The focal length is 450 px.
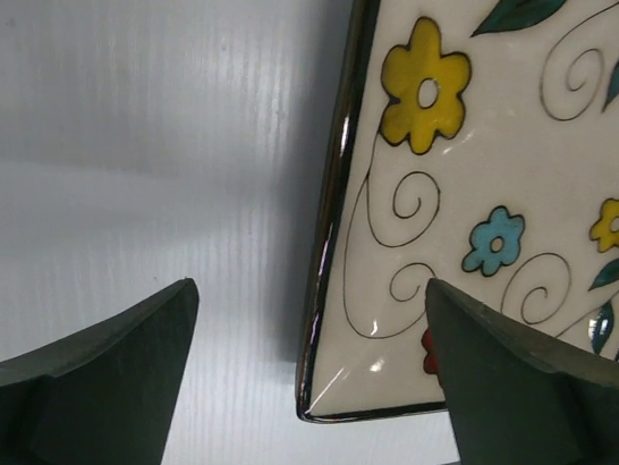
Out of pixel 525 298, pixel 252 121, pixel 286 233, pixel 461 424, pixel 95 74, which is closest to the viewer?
pixel 461 424

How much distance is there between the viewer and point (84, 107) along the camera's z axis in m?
0.158

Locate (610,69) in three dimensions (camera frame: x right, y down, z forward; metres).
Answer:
(0.137, -0.074, 0.199)

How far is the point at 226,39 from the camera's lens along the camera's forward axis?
165 millimetres

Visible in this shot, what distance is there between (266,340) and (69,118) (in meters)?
0.127

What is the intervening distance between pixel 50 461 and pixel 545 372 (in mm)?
79

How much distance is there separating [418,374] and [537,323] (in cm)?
7.9

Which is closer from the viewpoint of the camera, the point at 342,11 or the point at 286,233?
the point at 342,11

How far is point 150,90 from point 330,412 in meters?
0.157

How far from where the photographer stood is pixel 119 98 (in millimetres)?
160

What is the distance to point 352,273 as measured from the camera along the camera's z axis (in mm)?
187

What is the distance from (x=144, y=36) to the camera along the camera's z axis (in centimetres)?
15.6

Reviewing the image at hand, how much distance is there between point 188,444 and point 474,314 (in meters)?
0.176

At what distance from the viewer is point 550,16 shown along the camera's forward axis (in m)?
0.177

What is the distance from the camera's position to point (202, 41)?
6.40 inches

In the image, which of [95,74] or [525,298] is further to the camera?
[525,298]

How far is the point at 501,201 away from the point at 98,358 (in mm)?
184

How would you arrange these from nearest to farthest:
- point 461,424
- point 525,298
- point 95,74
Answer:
point 461,424 < point 95,74 < point 525,298

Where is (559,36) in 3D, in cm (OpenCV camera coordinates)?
(10.4, -8.1, 18.3)

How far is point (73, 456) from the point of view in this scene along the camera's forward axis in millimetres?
73

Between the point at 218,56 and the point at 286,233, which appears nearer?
the point at 218,56

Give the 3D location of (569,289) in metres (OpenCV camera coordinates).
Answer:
(0.145, 0.032, 0.244)

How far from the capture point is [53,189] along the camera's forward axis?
6.44 inches
